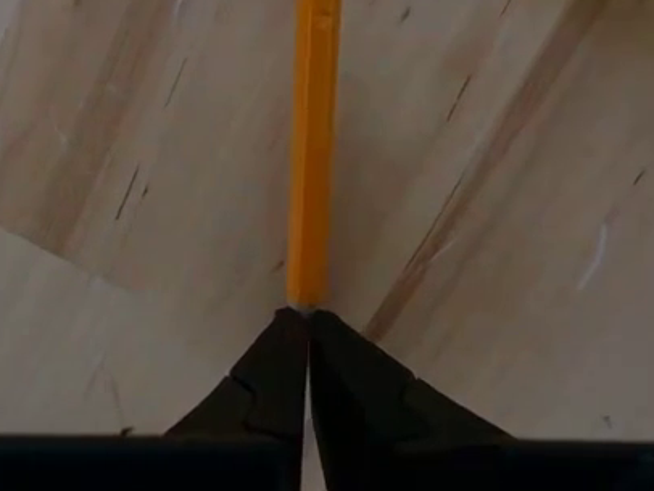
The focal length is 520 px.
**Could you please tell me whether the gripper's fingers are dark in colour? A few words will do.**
Yes, they are dark.

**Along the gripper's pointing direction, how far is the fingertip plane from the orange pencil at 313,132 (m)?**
Approximately 0.006 m.

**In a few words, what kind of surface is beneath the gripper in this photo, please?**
A wooden surface

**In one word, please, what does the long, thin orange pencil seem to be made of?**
Wood

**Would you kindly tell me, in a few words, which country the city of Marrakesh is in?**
It is in Morocco.

